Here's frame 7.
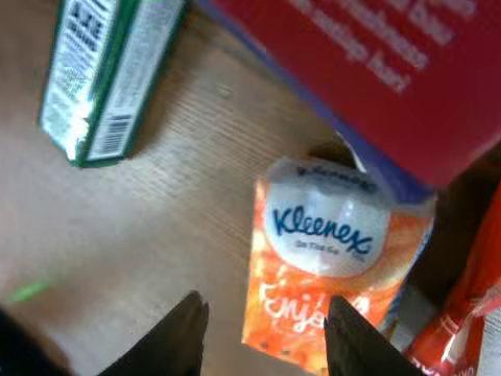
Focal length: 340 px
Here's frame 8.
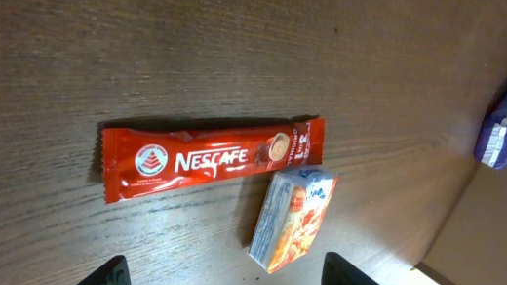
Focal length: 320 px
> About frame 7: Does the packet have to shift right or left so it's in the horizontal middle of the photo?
left
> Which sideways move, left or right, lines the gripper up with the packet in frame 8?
left
